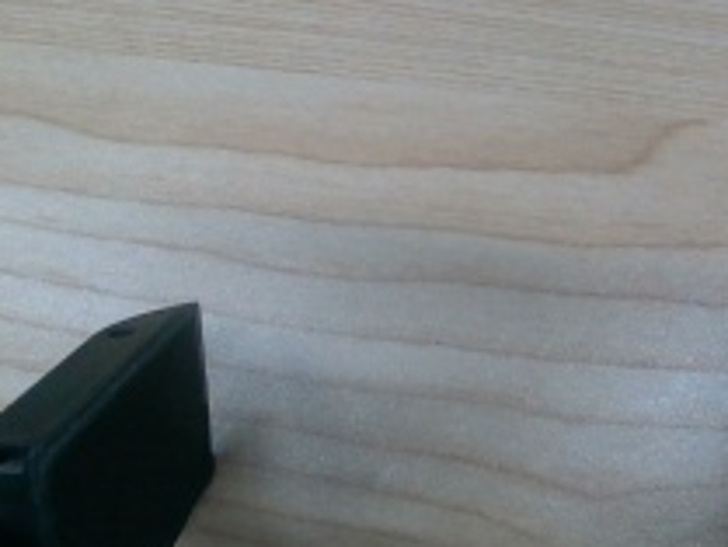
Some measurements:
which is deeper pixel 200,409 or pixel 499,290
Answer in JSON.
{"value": "pixel 499,290"}
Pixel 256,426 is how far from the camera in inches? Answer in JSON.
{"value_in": 4.3}
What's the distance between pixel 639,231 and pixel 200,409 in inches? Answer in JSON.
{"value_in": 2.8}
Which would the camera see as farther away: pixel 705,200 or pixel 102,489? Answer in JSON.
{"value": "pixel 705,200"}
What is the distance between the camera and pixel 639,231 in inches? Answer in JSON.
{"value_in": 4.6}
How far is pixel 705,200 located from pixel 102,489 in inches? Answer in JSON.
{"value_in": 3.9}
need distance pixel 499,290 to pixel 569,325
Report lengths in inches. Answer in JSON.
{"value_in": 0.5}
